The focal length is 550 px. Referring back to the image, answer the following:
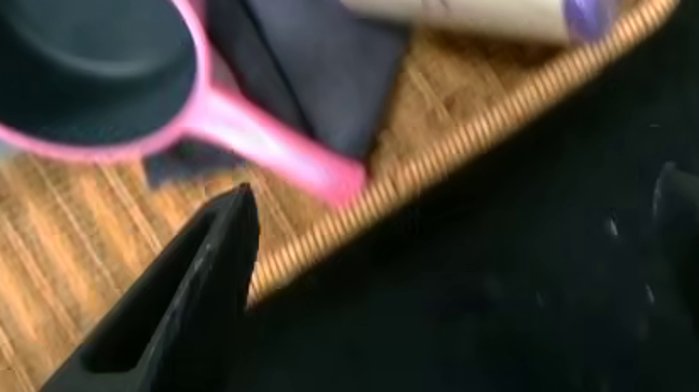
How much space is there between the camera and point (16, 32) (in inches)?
8.24

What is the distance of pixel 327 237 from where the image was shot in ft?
0.652

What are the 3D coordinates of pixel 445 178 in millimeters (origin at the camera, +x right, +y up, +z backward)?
(46, 8, -259)

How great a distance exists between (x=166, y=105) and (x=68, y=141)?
3.6cm

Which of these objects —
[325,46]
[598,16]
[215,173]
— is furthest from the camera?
[215,173]

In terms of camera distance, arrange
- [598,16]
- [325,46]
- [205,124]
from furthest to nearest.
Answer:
1. [325,46]
2. [205,124]
3. [598,16]

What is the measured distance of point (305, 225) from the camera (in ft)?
0.852

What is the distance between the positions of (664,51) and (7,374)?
35.0cm

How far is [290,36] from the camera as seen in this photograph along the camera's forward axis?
23.5 cm

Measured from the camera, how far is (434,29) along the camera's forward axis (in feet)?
0.839

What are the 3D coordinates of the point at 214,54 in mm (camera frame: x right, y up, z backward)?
(-47, 50, -202)

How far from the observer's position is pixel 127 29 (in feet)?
0.699

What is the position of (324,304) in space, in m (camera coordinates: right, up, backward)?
(-0.012, -0.052, -0.262)

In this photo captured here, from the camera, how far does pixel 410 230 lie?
25.9cm

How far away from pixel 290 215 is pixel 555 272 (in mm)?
128

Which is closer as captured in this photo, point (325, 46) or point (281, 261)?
point (281, 261)

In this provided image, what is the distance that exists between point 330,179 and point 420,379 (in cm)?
10.6

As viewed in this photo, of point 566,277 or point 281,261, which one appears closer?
point 281,261

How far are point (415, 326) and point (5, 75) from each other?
0.624 feet

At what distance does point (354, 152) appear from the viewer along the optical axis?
242 mm

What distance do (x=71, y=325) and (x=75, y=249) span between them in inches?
1.42

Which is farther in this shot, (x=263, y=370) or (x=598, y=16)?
(x=263, y=370)

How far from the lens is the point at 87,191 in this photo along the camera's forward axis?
10.74 inches
